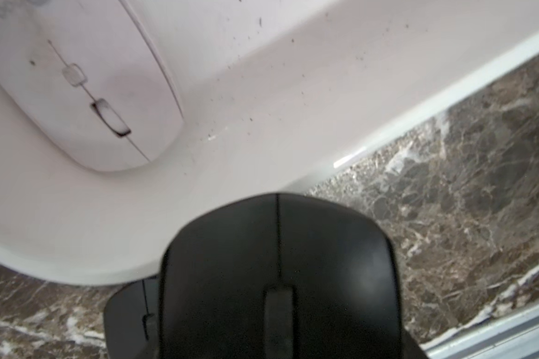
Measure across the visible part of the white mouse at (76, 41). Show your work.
Actual span ≈ 5.1 cm
Edge pixels: (6, 90), (126, 8)
Span in pixels = sqrt((126 - 6)^2 + (90 - 8)^2) = 145 px
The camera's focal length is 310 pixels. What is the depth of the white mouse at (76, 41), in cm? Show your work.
Distance from the camera = focal length * actual span / span in pixels = 310 * 5.1 / 145 = 10.9 cm
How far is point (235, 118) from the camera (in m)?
0.150
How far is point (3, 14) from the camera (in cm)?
10.6
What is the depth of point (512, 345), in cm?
21.7
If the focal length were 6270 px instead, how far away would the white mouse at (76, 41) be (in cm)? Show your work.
Distance from the camera = focal length * actual span / span in pixels = 6270 * 5.1 / 145 = 220.5 cm
